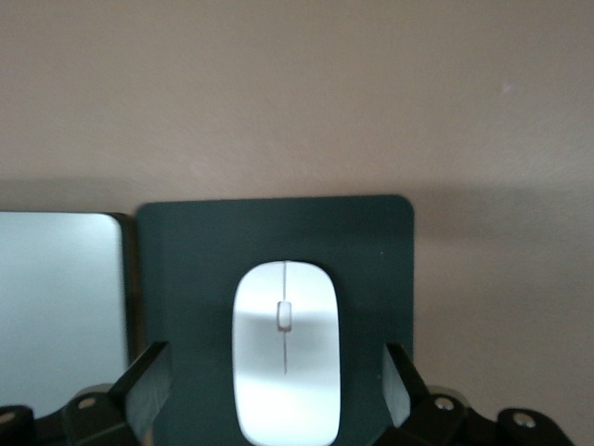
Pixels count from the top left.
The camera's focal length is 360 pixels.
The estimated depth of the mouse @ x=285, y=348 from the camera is 195 millimeters.
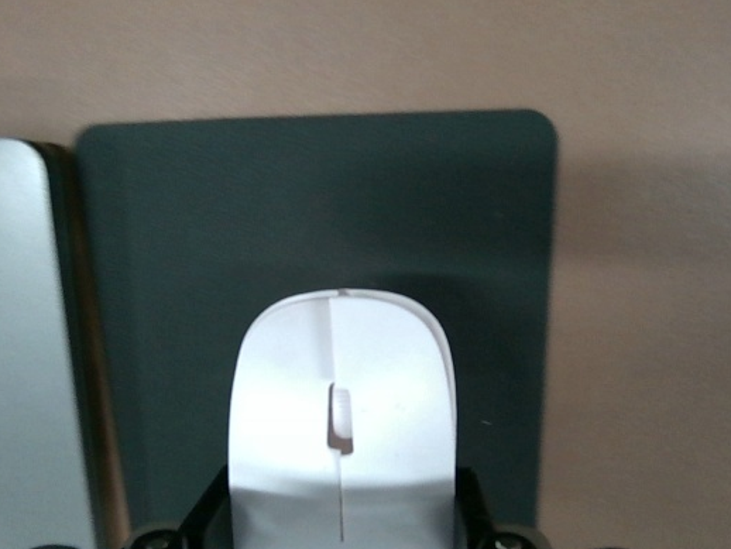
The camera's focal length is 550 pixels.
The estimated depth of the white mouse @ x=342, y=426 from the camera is 133 millimeters.
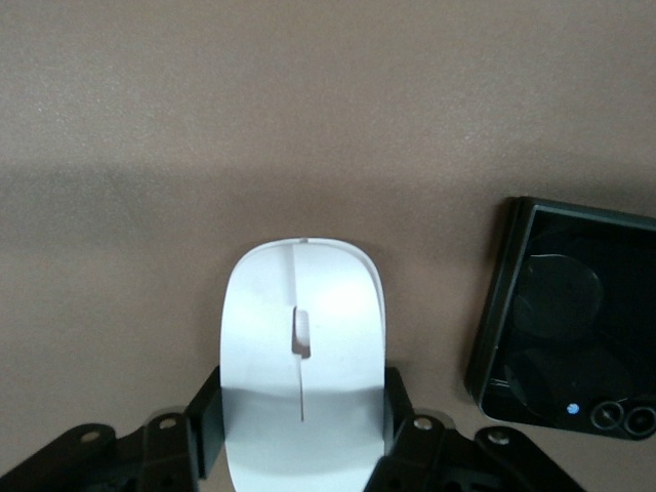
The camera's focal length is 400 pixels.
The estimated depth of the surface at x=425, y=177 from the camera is 143 millimeters.
